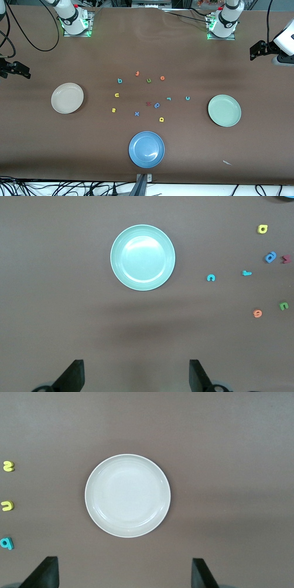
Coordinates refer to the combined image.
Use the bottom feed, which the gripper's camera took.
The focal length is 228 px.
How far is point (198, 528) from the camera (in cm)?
55.8
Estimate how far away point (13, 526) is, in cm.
56.4
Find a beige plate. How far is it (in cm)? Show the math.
Pixel: (128, 495)
Edge pixels: (97, 465), (158, 526)
Size in the image = √((158 − 97)² + (526 − 465)²) = 86 px
Actual size ≈ 20.0 cm
Distance from the camera = focal length × actual size ÷ size in the image = 228 × 20.0 ÷ 86 = 53.0 cm
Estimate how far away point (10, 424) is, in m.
0.53
